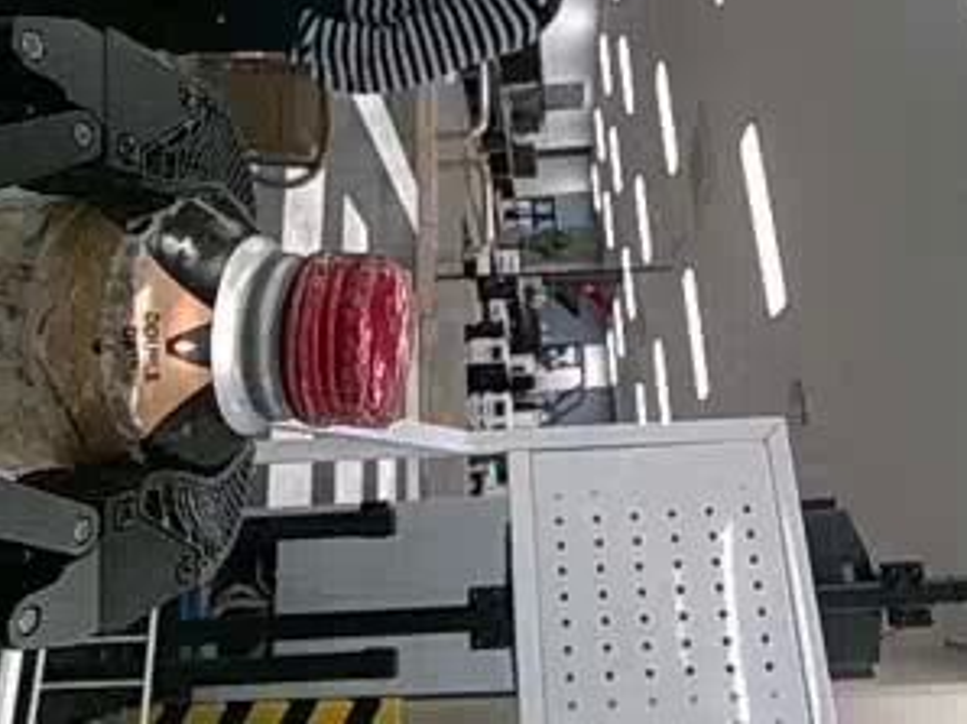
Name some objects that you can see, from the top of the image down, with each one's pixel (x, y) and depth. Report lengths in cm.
brown chair: [283, 115], 188.4 cm
white perforated metal panel: [670, 579], 45.1 cm

